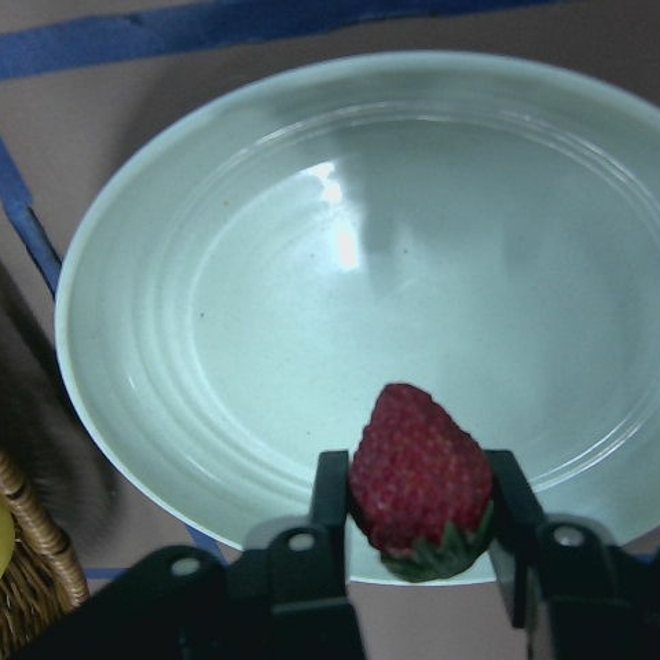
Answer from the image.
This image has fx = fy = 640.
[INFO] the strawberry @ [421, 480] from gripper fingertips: 3.2cm.
